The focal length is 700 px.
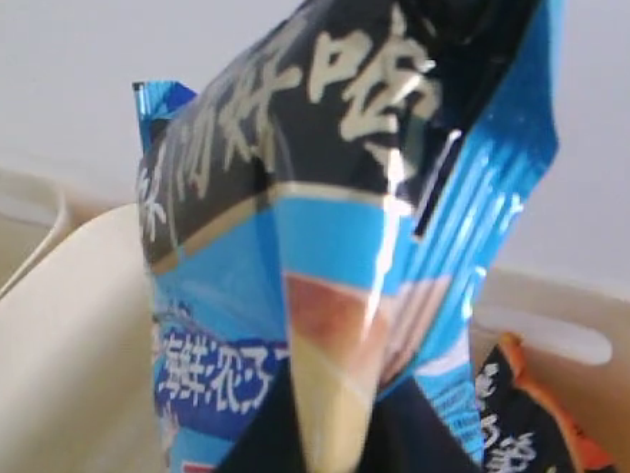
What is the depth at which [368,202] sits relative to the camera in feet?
0.26

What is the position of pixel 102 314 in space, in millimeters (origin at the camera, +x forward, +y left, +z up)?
(461, 135, -50)

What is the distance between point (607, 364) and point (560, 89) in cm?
15.6

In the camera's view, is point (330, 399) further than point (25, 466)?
No

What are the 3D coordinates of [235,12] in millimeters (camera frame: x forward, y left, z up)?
(312, 35, 99)

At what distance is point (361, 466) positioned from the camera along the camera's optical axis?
84 millimetres

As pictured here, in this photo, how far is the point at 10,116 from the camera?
0.46 metres

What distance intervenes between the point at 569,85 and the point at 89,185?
33.0 cm

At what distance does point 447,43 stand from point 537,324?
0.31 meters

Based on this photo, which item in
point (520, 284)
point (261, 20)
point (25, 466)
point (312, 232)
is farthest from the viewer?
point (25, 466)

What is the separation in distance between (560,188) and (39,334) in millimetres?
316

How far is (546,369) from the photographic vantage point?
1.233ft

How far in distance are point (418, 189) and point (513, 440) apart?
0.905ft

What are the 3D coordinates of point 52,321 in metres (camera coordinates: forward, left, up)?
(0.443, 0.160, -0.052)

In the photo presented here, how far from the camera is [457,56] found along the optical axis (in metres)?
0.08

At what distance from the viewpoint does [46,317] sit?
441 mm

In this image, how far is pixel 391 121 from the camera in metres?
0.08

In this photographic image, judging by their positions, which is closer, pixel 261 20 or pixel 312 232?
pixel 312 232

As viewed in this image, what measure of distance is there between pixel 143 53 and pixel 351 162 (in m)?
0.30

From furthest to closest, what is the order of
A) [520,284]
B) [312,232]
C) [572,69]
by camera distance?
1. [520,284]
2. [572,69]
3. [312,232]

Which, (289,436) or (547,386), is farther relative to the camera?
(547,386)

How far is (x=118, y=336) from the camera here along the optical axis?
473mm

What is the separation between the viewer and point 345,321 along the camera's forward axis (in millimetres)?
82
